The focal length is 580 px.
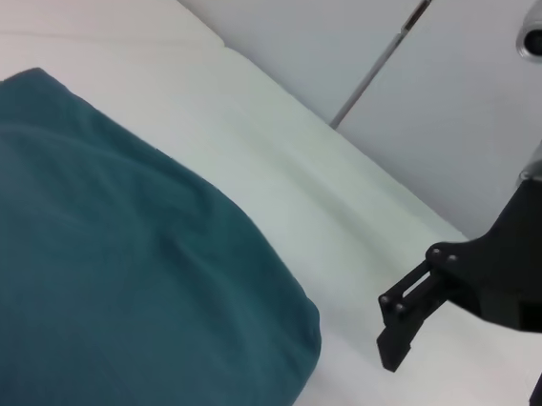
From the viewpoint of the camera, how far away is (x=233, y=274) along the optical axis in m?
0.380

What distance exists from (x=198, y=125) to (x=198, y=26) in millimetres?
314

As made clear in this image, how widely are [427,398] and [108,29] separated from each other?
0.461 m

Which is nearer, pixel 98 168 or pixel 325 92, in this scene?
pixel 98 168

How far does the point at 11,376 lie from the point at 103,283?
0.255 feet

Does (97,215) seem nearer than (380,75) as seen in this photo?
Yes

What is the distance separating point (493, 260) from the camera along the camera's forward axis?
0.984ft

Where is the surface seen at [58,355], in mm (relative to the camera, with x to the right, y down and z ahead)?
(-94, 68, 260)

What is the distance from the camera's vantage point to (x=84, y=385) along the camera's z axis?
0.255 meters

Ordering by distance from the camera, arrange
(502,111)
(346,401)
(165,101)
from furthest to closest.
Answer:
(502,111), (165,101), (346,401)

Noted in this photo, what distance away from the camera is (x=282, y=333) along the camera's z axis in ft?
1.189

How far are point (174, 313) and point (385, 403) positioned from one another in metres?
0.151

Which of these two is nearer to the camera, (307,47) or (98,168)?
(98,168)

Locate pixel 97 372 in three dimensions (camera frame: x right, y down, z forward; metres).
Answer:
(-0.078, 0.077, 0.264)

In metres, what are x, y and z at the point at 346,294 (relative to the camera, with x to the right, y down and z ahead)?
(0.059, 0.072, 0.451)

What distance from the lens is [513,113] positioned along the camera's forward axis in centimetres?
70.7

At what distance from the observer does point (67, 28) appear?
0.544m

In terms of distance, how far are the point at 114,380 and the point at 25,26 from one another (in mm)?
354

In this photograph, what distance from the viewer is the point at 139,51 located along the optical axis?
603 millimetres

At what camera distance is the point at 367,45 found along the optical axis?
75.6 cm

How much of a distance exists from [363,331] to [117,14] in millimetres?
445

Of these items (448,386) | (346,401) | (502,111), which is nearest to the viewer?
(346,401)

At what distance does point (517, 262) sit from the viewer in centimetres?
29.5
